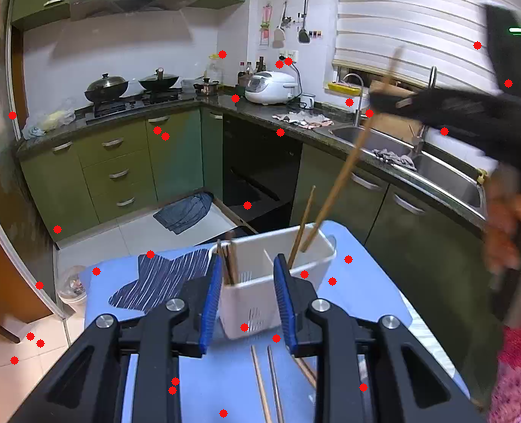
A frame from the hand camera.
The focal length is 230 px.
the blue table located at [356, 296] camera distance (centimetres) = 39
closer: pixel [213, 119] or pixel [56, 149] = pixel [56, 149]
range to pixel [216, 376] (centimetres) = 26
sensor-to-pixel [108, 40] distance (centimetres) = 112
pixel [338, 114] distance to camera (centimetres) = 127
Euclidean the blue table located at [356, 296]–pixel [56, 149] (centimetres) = 153
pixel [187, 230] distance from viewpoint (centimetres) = 157
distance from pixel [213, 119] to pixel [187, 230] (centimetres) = 77
